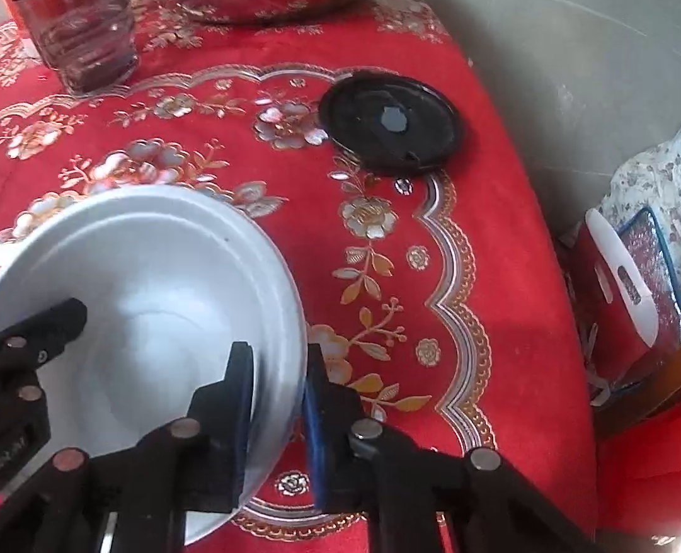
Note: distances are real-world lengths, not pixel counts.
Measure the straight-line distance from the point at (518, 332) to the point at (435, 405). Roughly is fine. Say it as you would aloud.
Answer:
Five centimetres.
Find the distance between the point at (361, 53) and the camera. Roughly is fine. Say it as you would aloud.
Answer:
Twenty-six centimetres.
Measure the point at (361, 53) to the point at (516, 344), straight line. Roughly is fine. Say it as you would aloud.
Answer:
Twenty-three centimetres.
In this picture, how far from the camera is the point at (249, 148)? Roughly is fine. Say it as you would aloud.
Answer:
Twenty-one centimetres.
